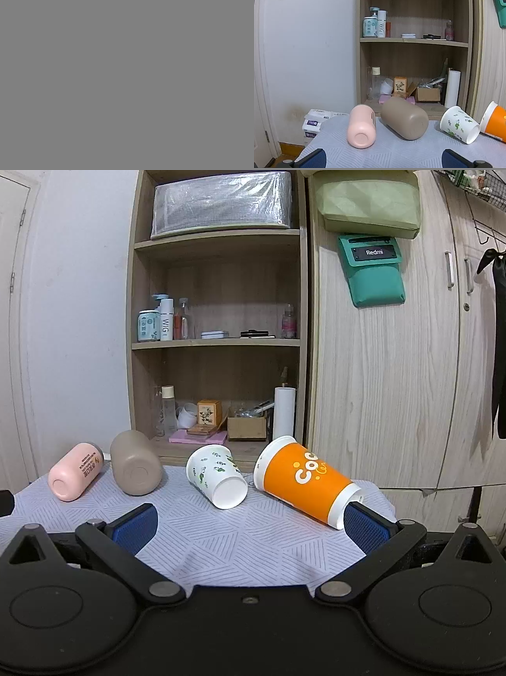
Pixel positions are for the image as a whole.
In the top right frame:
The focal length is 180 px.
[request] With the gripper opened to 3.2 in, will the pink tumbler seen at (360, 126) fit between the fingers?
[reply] yes
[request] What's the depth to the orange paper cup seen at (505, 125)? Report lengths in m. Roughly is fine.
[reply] about 0.35 m
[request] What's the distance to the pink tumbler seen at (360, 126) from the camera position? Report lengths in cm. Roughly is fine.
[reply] about 35 cm
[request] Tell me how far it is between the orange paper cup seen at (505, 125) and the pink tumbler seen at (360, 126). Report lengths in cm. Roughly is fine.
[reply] about 33 cm
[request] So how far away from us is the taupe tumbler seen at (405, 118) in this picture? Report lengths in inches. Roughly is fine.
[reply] about 15 in
